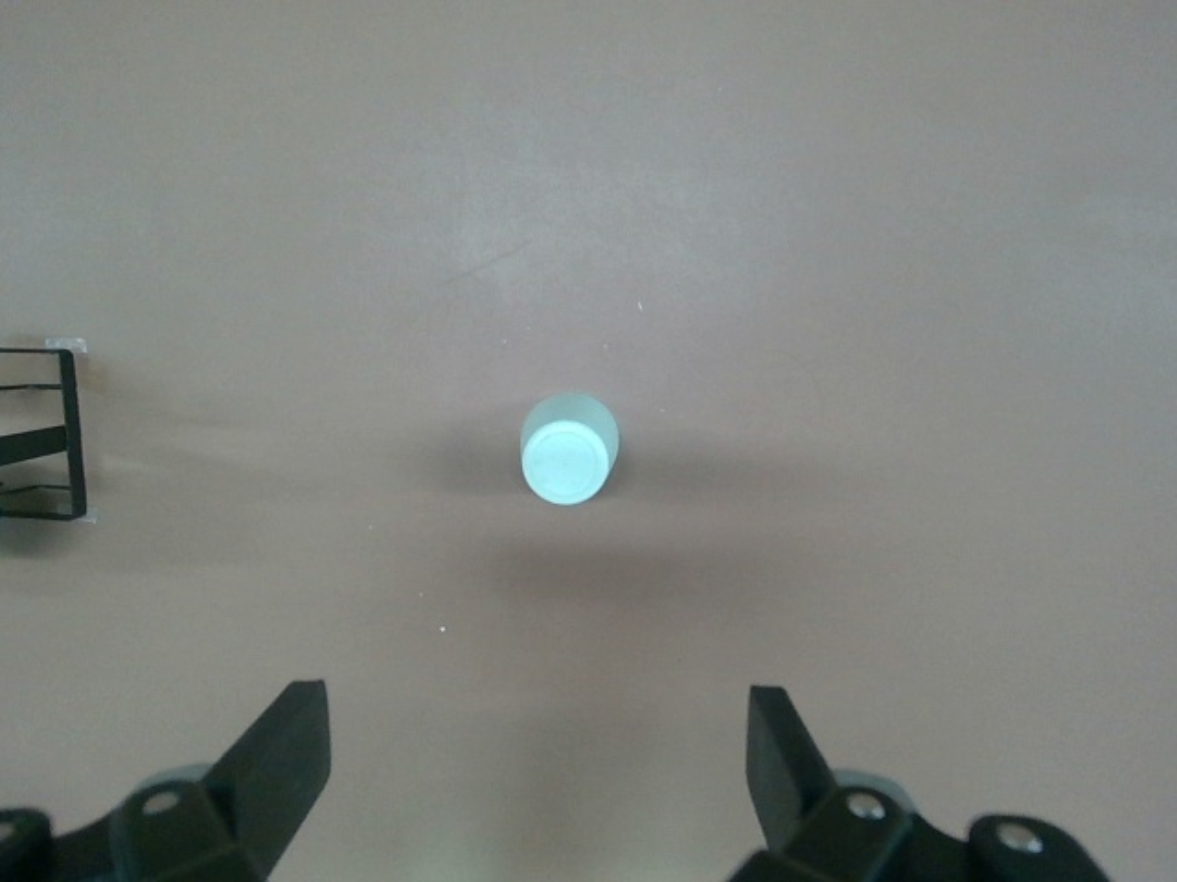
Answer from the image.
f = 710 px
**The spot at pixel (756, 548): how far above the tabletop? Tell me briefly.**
It's 0.0 cm up.

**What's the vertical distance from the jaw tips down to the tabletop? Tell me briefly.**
The drop is 38.5 cm.

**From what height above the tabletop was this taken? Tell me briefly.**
The camera is at 53.6 cm.

